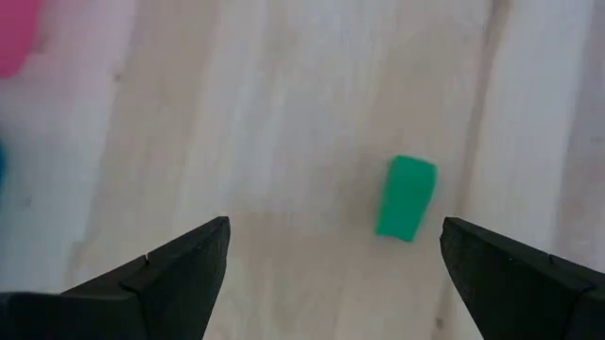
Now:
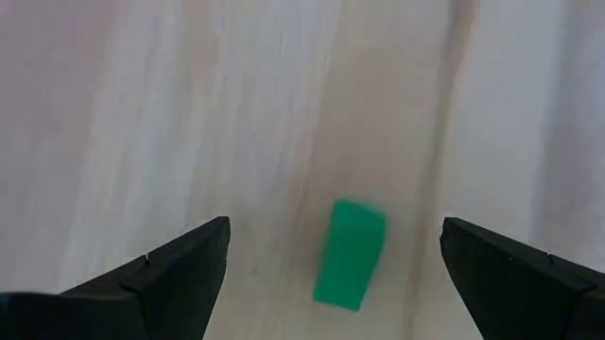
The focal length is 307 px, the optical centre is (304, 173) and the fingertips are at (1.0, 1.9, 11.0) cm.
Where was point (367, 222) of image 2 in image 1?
[419, 172]
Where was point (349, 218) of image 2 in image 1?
[404, 170]
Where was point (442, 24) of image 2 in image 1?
[481, 18]
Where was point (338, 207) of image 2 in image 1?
[395, 162]
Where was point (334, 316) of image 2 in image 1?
[392, 246]
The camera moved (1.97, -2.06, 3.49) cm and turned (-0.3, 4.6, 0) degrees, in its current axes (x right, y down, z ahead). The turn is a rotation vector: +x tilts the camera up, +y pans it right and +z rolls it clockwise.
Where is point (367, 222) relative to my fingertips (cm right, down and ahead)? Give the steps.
Same point in image 1: (419, 172)
Lens distortion: small
Corrected for the turn = (419, 172) rotated by (0.3, -4.6, 0) degrees = (392, 170)
Disparity in y = 170 - 222 = -52 px
Pixels from centre = 170 - 173 = -3 px
Depth = (focal length * move down - pixels from centre * move ahead) / disparity = (307 * (-2.06) - (-3) * 3.49) / (-52) = (-632.42 - (-10.47)) / (-52) = -621.95 / (-52) = 12.0 cm
Right of the camera = (x - centre x) * depth / focal length = (367 - 304) * 12.0 / 307 = 2.5 cm
Down from the camera = (y - centre y) * depth / focal length = (222 - 173) * 12.0 / 307 = 1.9 cm
From the fingertips = (right, down, depth) - fingertips = (2.5, 1.9, 12.0) - (1.0, 1.9, 11.0) = (1.5, 0.0, 1.0) cm
If I closed now, would that point be between the fingertips? maybe
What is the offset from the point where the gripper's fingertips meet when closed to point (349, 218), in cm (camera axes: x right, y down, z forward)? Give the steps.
Same point in image 1: (404, 170)
Lens distortion: small
Corrected for the turn = (404, 170) rotated by (0.3, -4.6, 0) degrees = (377, 168)
Disparity in y = 168 - 218 = -50 px
Pixels from centre = 168 - 173 = -5 px
Depth = (focal length * move down - pixels from centre * move ahead) / disparity = (307 * (-2.06) - (-5) * 3.49) / (-50) = (-632.42 - (-17.45)) / (-50) = -614.97 / (-50) = 12.3 cm
Right of the camera = (x - centre x) * depth / focal length = (349 - 304) * 12.3 / 307 = 1.8 cm
Down from the camera = (y - centre y) * depth / focal length = (218 - 173) * 12.3 / 307 = 1.8 cm
From the fingertips = (right, down, depth) - fingertips = (1.8, 1.8, 12.3) - (1.0, 1.9, 11.0) = (0.8, -0.1, 1.3) cm
If I closed now, would that point be between the fingertips? maybe
